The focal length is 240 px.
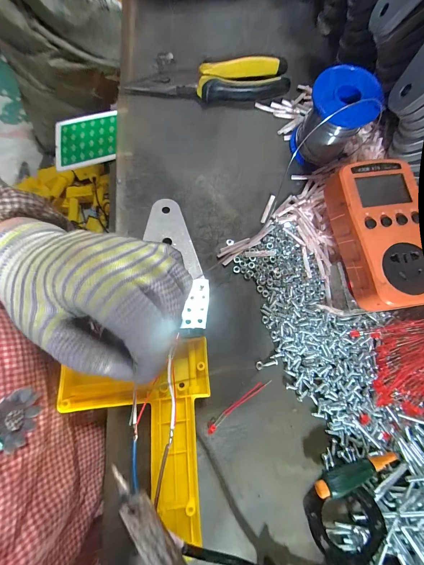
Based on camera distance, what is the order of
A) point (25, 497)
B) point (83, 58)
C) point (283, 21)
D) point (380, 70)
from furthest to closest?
1. point (83, 58)
2. point (283, 21)
3. point (380, 70)
4. point (25, 497)

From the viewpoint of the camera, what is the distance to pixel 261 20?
29.8 centimetres

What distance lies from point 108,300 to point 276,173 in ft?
0.759

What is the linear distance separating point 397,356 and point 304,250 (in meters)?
0.126

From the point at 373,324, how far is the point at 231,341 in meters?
0.136

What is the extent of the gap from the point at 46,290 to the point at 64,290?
1.1 centimetres

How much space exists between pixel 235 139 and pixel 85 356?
262 millimetres

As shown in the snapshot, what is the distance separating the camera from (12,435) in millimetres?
155

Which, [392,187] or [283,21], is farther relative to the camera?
[283,21]

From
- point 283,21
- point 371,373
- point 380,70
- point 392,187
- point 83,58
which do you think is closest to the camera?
point 392,187

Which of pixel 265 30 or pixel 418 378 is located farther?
pixel 265 30

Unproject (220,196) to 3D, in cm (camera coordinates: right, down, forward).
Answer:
(0.9, -9.1, 25.7)

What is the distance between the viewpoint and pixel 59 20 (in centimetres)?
69.8

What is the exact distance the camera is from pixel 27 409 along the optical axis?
0.166m

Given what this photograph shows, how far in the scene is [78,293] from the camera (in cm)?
11.6

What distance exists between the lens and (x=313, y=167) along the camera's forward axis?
26.0 cm

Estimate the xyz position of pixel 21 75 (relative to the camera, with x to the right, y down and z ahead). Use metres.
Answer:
(-0.667, -0.727, 0.845)

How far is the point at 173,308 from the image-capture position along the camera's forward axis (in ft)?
0.439

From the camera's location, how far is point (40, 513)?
0.164m

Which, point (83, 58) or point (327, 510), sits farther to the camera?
point (83, 58)

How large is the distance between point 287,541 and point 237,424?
9.7cm

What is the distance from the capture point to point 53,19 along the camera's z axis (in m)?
0.703

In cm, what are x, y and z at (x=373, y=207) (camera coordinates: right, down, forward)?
(12.8, -6.0, 19.2)
